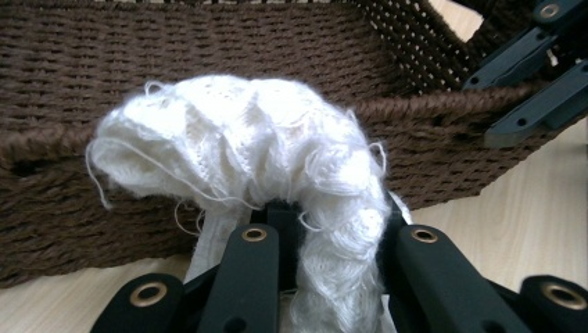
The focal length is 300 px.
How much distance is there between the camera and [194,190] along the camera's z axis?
0.254 feet

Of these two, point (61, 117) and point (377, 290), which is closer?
point (377, 290)

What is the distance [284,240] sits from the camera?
3.14 inches

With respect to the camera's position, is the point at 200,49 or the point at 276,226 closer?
the point at 276,226

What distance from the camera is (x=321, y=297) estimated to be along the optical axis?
0.074m

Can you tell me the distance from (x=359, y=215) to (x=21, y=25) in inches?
13.58

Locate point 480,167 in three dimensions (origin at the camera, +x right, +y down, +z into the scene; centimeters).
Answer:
(11.5, 0.0, 18.4)

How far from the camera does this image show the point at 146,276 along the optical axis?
6.3 cm

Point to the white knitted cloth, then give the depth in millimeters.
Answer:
(278, 153), 70 millimeters

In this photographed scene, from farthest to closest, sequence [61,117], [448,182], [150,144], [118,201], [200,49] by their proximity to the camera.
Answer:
[200,49] → [61,117] → [448,182] → [118,201] → [150,144]

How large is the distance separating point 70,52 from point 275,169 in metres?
0.278

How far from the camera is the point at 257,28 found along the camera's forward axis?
0.305 metres

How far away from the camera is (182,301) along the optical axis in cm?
5.8

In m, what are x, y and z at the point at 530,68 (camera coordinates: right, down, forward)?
(0.108, -0.045, 0.136)

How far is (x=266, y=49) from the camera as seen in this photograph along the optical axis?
0.950 ft

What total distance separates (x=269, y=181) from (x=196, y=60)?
0.767 feet

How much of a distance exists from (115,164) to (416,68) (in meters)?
0.264

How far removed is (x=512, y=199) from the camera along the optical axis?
24.2 centimetres
